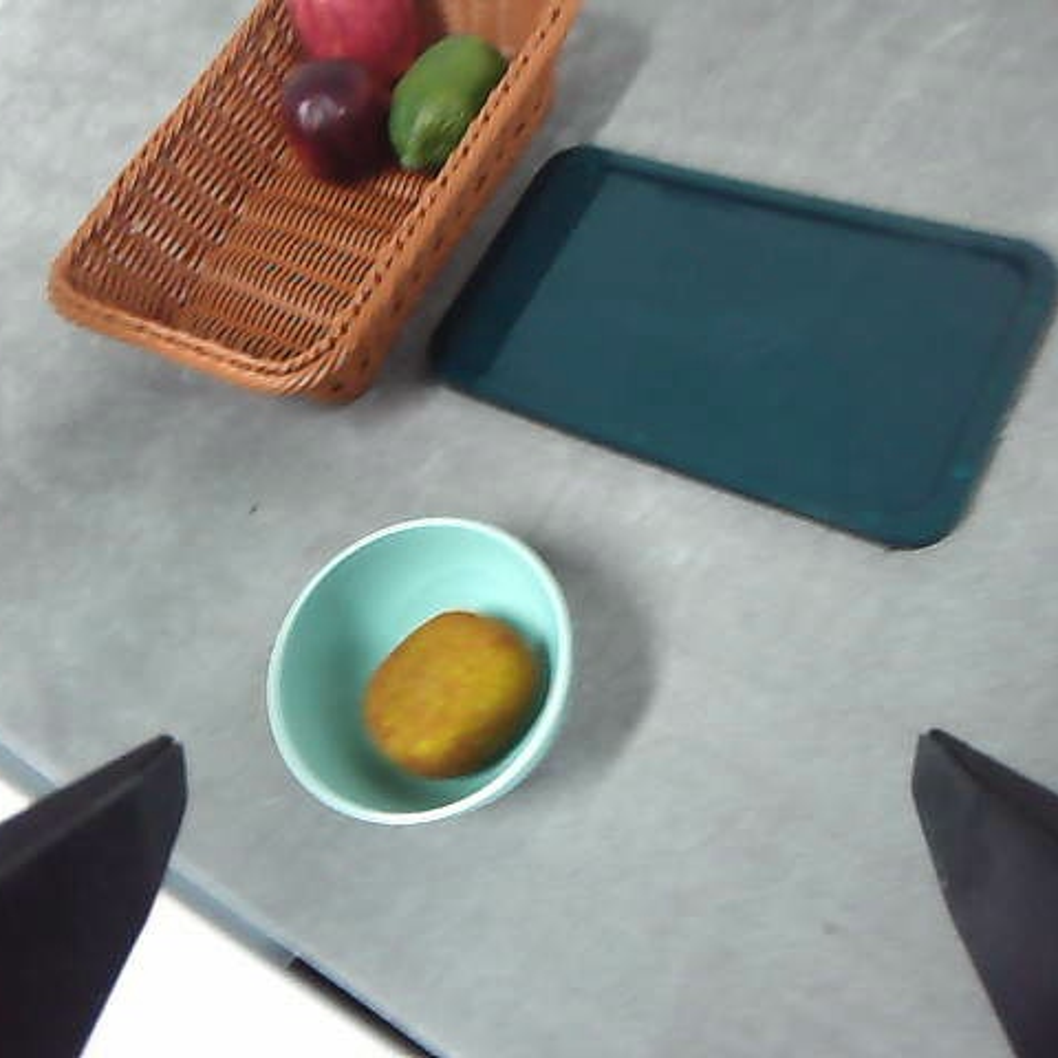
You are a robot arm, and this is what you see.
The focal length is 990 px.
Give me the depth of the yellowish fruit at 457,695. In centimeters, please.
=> 37.7 centimeters, roughly.
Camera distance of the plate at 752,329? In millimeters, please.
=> I'd say 465 millimeters.
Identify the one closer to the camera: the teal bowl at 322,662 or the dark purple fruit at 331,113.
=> the teal bowl
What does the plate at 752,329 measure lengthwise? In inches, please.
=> About 10.6 inches, I think.
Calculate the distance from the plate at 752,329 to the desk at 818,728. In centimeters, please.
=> approx 18.9 centimeters
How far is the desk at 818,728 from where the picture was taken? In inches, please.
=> Its depth is about 15.1 inches.
